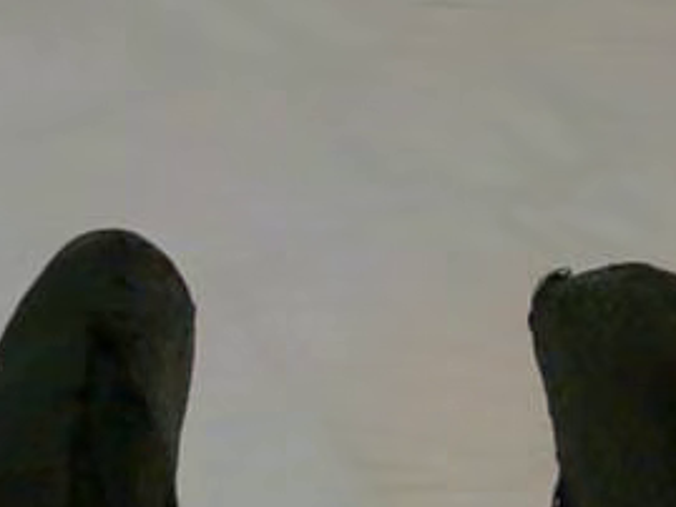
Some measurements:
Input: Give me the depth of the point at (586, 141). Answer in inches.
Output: 16.2 in
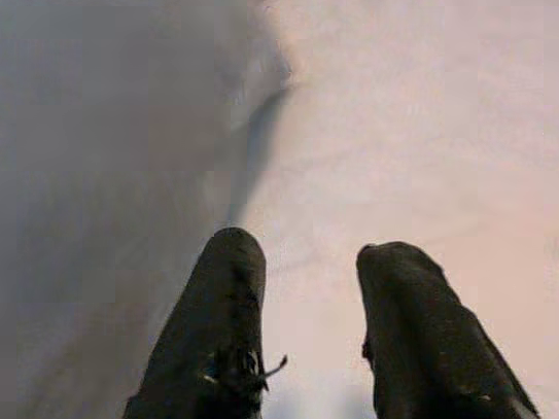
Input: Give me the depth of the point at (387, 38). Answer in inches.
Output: 18.7 in
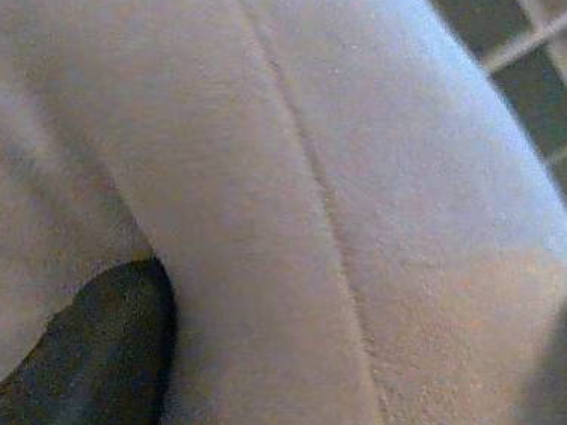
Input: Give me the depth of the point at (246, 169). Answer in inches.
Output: 3.2 in
